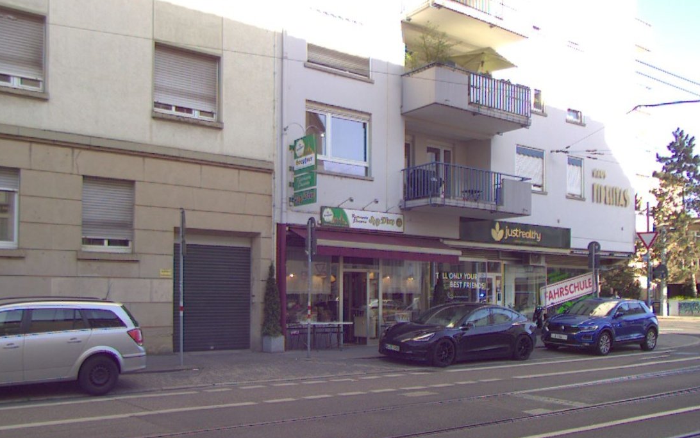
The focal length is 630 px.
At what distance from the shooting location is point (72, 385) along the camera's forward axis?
32.8 ft

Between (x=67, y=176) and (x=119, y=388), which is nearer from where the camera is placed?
(x=119, y=388)

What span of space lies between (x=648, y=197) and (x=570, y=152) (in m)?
53.8

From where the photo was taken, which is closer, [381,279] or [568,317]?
[568,317]

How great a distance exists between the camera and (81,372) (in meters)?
9.72

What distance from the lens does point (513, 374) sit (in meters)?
11.8

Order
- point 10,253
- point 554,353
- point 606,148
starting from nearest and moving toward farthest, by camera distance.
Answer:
point 10,253 < point 554,353 < point 606,148

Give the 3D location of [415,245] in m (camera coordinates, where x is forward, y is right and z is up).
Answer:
(18.43, 1.85, -0.75)

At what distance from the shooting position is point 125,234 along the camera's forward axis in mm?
14347

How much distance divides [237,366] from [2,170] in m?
6.32

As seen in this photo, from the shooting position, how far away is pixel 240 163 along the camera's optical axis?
16145 millimetres

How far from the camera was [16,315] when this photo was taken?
364 inches

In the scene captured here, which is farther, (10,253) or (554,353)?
(554,353)

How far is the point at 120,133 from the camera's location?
1431 cm

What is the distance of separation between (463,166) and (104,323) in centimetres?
1556

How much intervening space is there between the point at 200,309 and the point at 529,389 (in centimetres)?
870

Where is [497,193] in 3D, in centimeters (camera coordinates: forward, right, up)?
(2013, 453, 70)

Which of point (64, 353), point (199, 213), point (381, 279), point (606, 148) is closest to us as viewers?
point (64, 353)

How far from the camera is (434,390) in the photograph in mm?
9654

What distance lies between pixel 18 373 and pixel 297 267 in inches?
378

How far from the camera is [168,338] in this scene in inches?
576

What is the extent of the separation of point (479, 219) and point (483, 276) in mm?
4529

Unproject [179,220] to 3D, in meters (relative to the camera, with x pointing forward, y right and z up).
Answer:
(14.92, -4.09, -0.03)
